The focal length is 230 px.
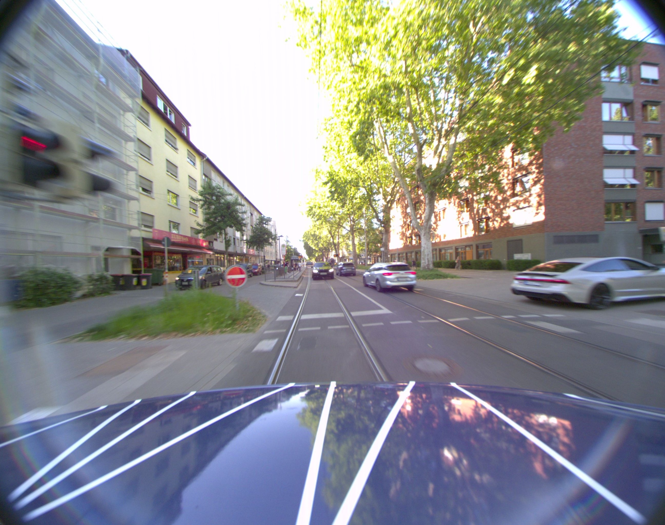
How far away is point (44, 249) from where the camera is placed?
1123cm

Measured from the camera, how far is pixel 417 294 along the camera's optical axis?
10911 millimetres

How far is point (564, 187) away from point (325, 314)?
25.6 metres

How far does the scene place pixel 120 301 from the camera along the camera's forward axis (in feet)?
38.4

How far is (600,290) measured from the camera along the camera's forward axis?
6515 millimetres

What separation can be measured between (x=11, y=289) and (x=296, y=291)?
1101 cm

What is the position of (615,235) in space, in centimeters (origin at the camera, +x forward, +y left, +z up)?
(2096, -2525, 262)

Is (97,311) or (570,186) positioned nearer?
(97,311)

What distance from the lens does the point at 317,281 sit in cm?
2045

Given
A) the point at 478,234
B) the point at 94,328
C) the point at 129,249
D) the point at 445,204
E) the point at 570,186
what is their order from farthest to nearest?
the point at 445,204 > the point at 478,234 > the point at 570,186 > the point at 129,249 > the point at 94,328

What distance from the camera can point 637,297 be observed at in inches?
258

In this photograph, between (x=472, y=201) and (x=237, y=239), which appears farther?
(x=237, y=239)

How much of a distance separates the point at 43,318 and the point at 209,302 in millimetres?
6234

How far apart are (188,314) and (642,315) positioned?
1238cm

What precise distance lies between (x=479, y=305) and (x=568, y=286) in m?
2.47

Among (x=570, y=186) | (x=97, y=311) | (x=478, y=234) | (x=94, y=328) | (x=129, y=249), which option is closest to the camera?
(x=94, y=328)

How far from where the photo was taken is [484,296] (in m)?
10.2

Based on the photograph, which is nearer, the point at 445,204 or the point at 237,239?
the point at 445,204

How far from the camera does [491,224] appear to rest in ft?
86.0

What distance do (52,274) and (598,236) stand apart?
37.5 meters

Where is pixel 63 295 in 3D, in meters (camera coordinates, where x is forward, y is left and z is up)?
(10.24, 11.86, -1.35)

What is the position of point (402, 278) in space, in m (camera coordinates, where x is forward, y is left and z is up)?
(10.07, -2.97, -0.56)

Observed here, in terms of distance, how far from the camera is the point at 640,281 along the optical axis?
6.60 meters
